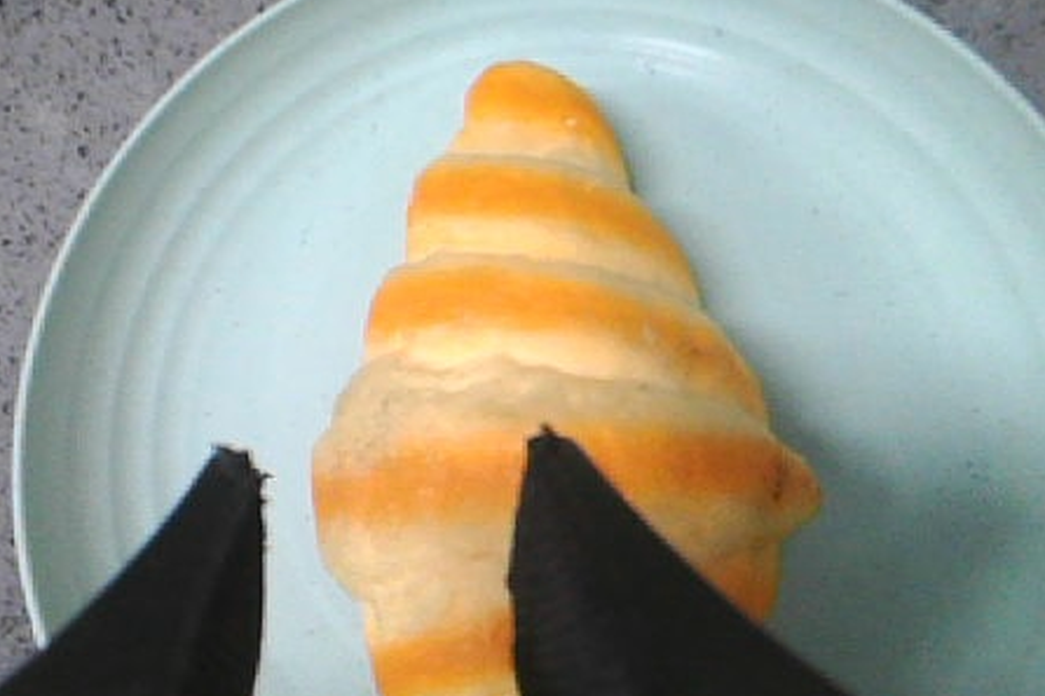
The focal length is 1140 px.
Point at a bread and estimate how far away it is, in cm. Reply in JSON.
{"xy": [542, 303], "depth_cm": 18.5}
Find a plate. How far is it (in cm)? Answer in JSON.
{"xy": [917, 268], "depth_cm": 21.9}
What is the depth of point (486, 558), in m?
0.169
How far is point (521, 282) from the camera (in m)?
0.189
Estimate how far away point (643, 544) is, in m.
0.092
